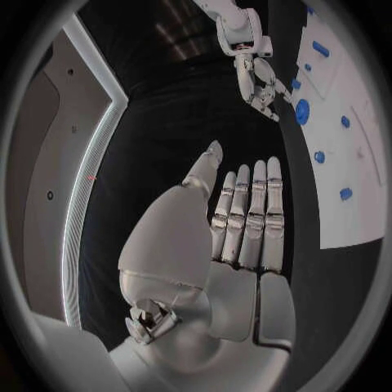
Need to know if the point at (171, 75) is further from the camera than the point at (251, 132). Reply YES or NO.
YES.
How far is the point at (198, 69) from where the picture was taken?
1028 mm.
Estimate how far the point at (139, 195) lies from the point at (116, 158) in the physical scene.
530 mm.
Camera-to-point at (116, 158) range?
915 mm.
how far away is the point at (171, 75) from the point at (110, 139)
986 mm.
distance from camera to the point at (110, 139)?
1065 mm.
